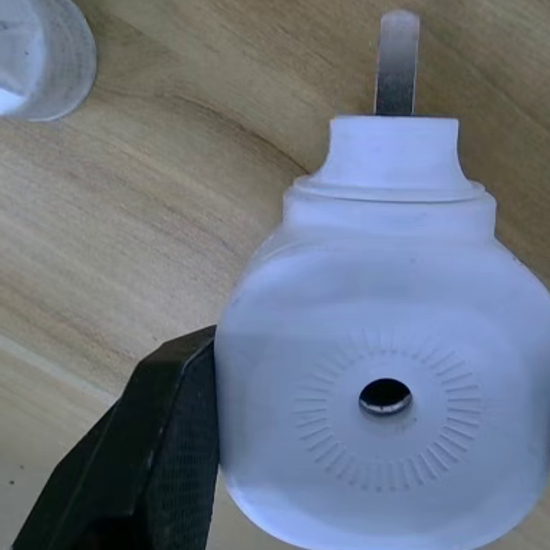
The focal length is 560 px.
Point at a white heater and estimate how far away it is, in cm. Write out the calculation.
Location: (388, 392)
Opposite edges: (240, 284), (540, 284)
Size in the image = 540 - 240 = 300 px
Physical size ≈ 4.5 cm
Distance from the camera = focal length * physical size / size in the image = 560 * 4.5 / 300 = 8.4 cm
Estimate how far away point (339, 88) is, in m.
0.115
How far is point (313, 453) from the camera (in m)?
0.087
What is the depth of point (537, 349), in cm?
8.5
